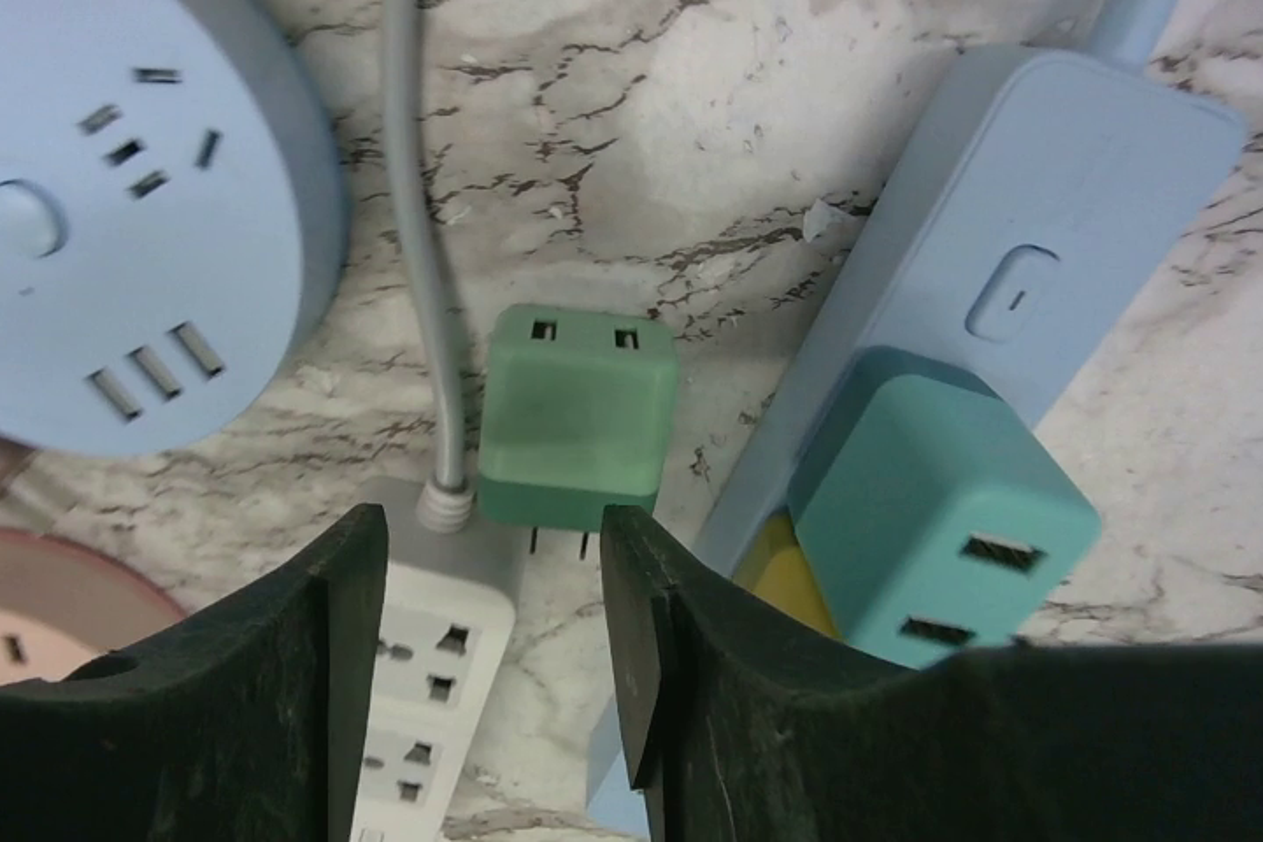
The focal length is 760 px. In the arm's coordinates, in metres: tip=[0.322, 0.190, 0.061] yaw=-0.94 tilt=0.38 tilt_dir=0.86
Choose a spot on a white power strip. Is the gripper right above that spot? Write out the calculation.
White power strip: at (451, 570)
Going straight down, the gripper lands at: (508, 463)
Offset right in the picture ≈ -0.014 m
Offset up in the picture ≈ -0.031 m
Picture right, in the arm's axes = (cos(yaw), sin(yaw)) = (cos(-0.94), sin(-0.94)) = (0.590, -0.808)
Picture up, in the arm's axes = (-sin(yaw), cos(yaw)) = (0.808, 0.590)
Move = offset right × picture right + offset up × picture up = -0.014 × (0.590, -0.808) + (-0.031) × (0.808, 0.590) = (-0.033, -0.007) m
New position = tip + move = (0.322, 0.190) + (-0.033, -0.007) = (0.289, 0.183) m
Distance to move = √((-0.033)² + (-0.007)²) = 0.034 m
Lined up (within 0.02 m)? 0.034 ≥ 0.02, so no
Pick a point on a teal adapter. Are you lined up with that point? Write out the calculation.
Teal adapter: at (946, 521)
Going straight down, the gripper lands at: (508, 463)
Offset right in the picture ≈ 0.070 m
Offset up in the picture ≈ 0.022 m (measured parallel to the ground, though from here the point appears below the landing spot)
Picture right, in the arm's axes = (cos(yaw), sin(yaw)) = (cos(-0.94), sin(-0.94)) = (0.590, -0.808)
Picture up, in the arm's axes = (-sin(yaw), cos(yaw)) = (0.808, 0.590)
Move = offset right × picture right + offset up × picture up = 0.070 × (0.590, -0.808) + 0.022 × (0.808, 0.590) = (0.059, -0.044) m
New position = tip + move = (0.322, 0.190) + (0.059, -0.044) = (0.381, 0.146) m
Distance to move = √(0.059² + (-0.044)²) = 0.074 m
Lined up (within 0.02 m)? 0.074 ≥ 0.02, so no
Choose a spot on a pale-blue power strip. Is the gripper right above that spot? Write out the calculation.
Pale-blue power strip: at (1065, 165)
Going straight down, the gripper lands at: (508, 463)
Offset right in the picture ≈ 0.097 m
Offset up in the picture ≈ 0.064 m
Picture right, in the arm's axes = (cos(yaw), sin(yaw)) = (cos(-0.94), sin(-0.94)) = (0.590, -0.808)
Picture up, in the arm's axes = (-sin(yaw), cos(yaw)) = (0.808, 0.590)
Move = offset right × picture right + offset up × picture up = 0.097 × (0.590, -0.808) + 0.064 × (0.808, 0.590) = (0.109, -0.041) m
New position = tip + move = (0.322, 0.190) + (0.109, -0.041) = (0.431, 0.149) m
Distance to move = √(0.109² + (-0.041)²) = 0.116 m
Lined up (within 0.02 m)? 0.116 ≥ 0.02, so no
